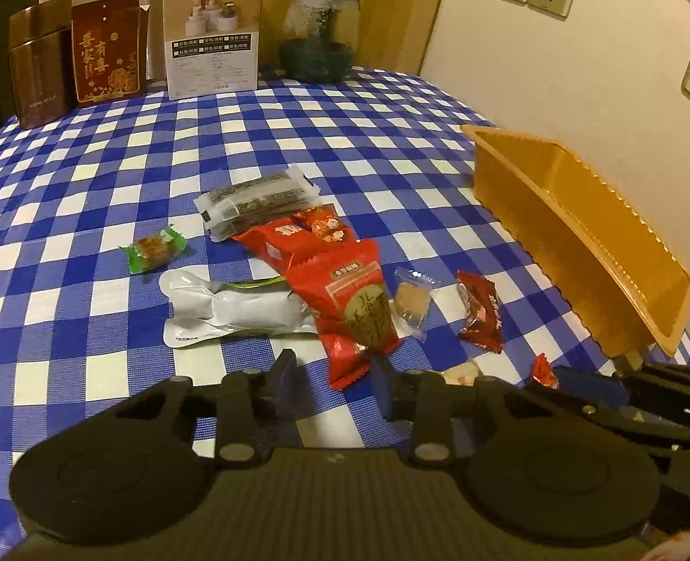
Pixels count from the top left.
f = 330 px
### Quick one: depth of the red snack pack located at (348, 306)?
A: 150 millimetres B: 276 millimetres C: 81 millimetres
A

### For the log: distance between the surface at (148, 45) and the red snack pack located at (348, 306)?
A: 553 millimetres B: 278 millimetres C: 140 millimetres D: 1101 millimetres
A

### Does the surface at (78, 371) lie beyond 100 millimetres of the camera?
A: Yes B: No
A

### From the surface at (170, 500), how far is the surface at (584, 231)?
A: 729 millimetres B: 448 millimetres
B

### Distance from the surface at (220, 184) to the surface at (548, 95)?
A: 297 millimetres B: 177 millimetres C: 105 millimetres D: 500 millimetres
D

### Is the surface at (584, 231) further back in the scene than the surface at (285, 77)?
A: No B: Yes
A

